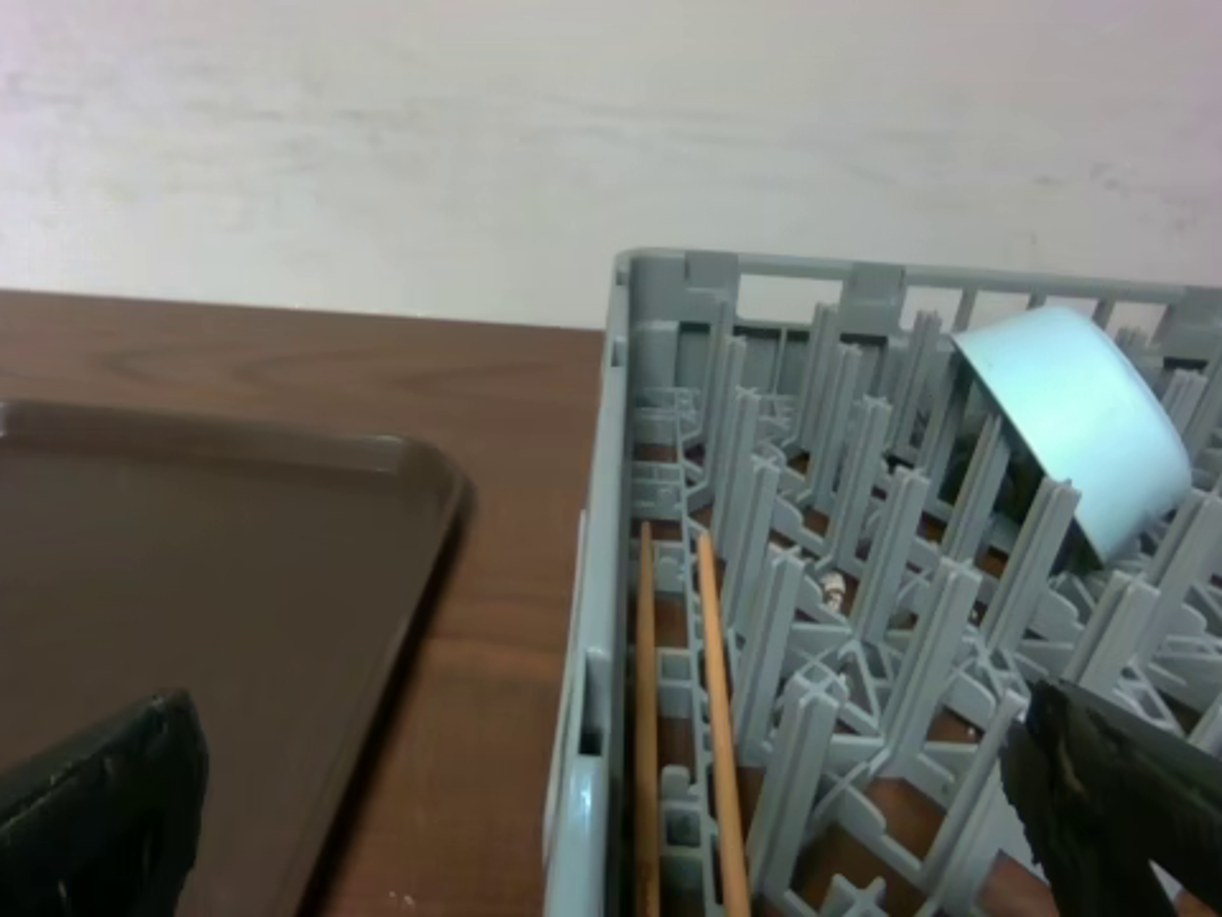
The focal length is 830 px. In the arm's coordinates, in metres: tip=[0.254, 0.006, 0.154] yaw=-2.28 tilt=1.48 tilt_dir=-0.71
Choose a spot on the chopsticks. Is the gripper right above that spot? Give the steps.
Chopsticks: pixel (721, 714)
Where the gripper would land: below the image
Gap right in the image ≈ 0.048 m
Gap up in the image ≈ 0.139 m
Image right, in the arm's axes = (cos(yaw), sin(yaw)) = (cos(-2.28), sin(-2.28)) = (-0.651, -0.759)
Image up, in the arm's axes = (-sin(yaw), cos(yaw)) = (0.759, -0.651)
Move = gap right · image right + gap up · image up = 0.048 · (-0.651, -0.759) + 0.139 · (0.759, -0.651) = (0.074, -0.127) m
Target = tip + move = (0.254, 0.006) + (0.074, -0.127) = (0.328, -0.121) m
Length of the move = √(0.074² + (-0.127)²) = 0.147 m
Lined up (within 0.02 m)? 0.147 ≥ 0.02, so no
